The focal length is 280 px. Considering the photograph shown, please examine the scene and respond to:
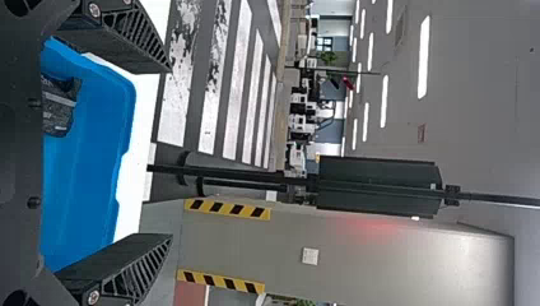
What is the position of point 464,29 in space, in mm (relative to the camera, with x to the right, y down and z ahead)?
(2197, -1409, 3170)

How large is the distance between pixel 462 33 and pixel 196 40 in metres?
3.019

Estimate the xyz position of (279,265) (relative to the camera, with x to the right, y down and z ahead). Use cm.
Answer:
(4.4, 96.1, 232.4)

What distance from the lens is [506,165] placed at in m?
2.262

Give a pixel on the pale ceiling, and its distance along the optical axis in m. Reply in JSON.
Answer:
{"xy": [483, 128], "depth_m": 2.635}

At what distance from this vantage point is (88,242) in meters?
0.439

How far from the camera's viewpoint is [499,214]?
2.282 metres

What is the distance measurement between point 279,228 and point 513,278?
5.942ft

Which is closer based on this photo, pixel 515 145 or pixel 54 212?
pixel 54 212

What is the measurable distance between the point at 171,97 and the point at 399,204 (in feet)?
5.840

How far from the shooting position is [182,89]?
2.307 metres

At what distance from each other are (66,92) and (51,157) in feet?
0.395

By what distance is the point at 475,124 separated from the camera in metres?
2.772

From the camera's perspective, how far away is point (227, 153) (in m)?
3.625

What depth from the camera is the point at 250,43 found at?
422.1 centimetres

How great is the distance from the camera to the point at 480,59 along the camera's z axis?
109.29 inches

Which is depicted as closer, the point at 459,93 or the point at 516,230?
the point at 516,230

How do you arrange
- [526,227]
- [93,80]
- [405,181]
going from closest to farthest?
[93,80]
[405,181]
[526,227]
